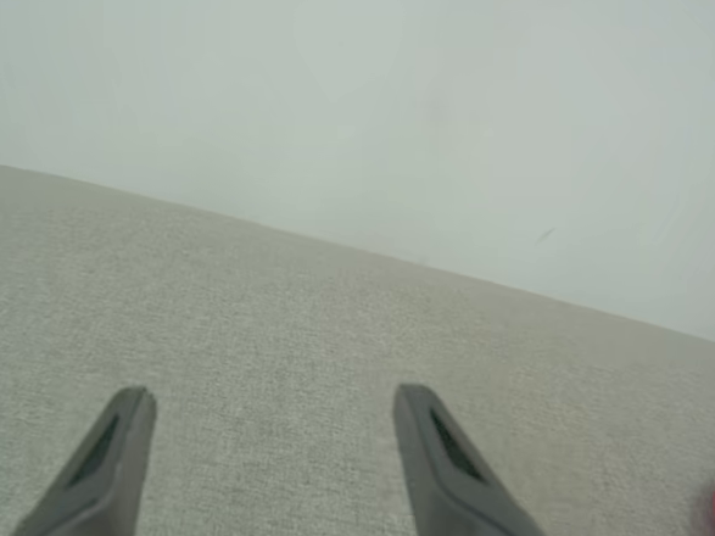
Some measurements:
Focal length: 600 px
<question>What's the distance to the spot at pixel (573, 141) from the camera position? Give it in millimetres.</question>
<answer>The depth is 659mm.</answer>
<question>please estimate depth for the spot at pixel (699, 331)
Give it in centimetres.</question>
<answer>Close to 78.1cm.</answer>
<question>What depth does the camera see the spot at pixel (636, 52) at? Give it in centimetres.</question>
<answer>About 62.4cm from the camera.</answer>
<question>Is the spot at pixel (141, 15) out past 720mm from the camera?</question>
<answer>No</answer>
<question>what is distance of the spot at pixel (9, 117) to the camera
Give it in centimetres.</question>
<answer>About 60.1cm.</answer>
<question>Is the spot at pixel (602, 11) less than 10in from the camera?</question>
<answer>No</answer>
